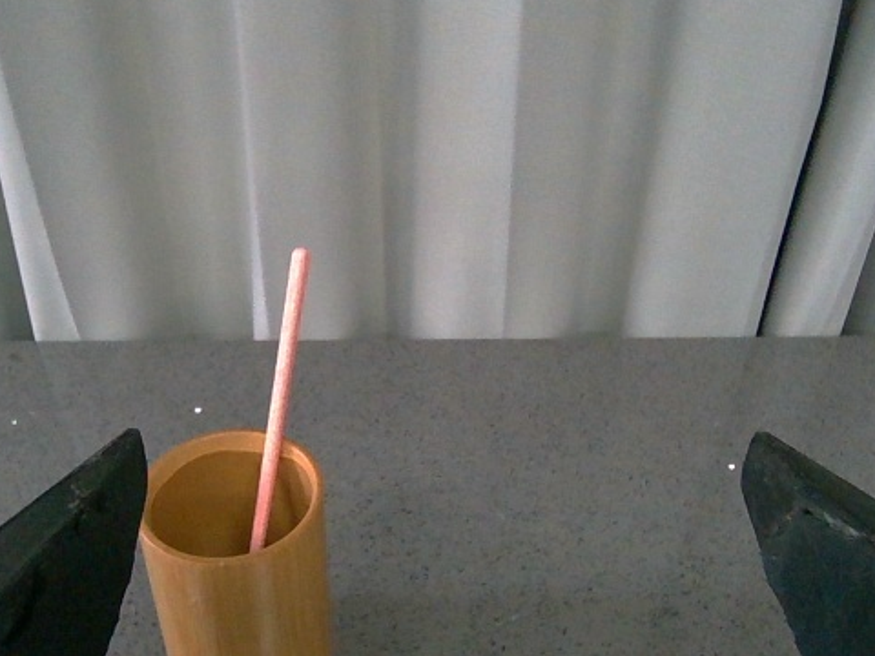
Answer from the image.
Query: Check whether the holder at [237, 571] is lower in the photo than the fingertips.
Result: yes
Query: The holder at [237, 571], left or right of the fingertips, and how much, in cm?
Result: left by 6.1 cm
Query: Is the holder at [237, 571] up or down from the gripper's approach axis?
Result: down
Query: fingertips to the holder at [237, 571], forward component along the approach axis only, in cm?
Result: 11.5 cm
